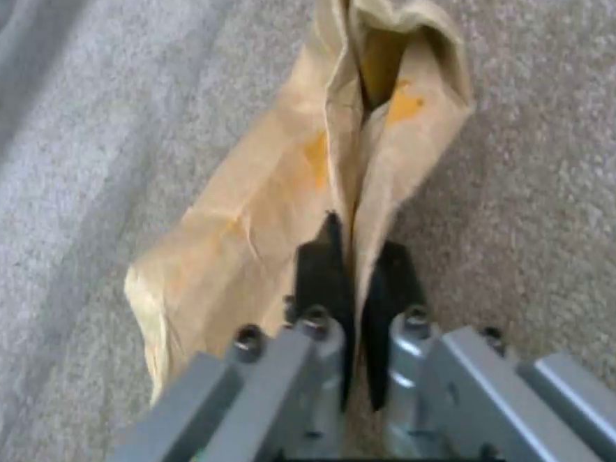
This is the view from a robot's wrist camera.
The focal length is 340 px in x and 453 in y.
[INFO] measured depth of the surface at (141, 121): 0.254 m.
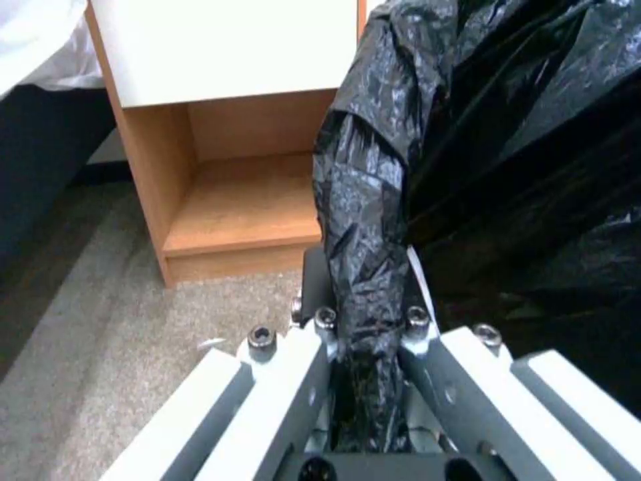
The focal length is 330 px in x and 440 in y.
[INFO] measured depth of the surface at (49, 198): 0.490 m.
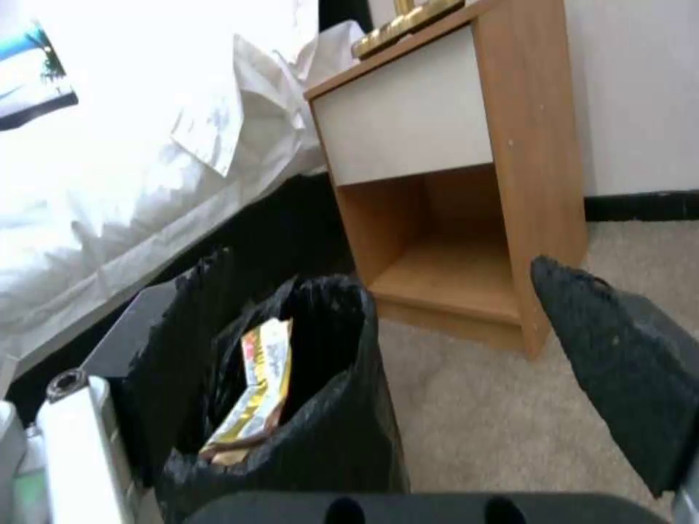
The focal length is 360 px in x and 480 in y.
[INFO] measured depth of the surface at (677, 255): 0.658 m.
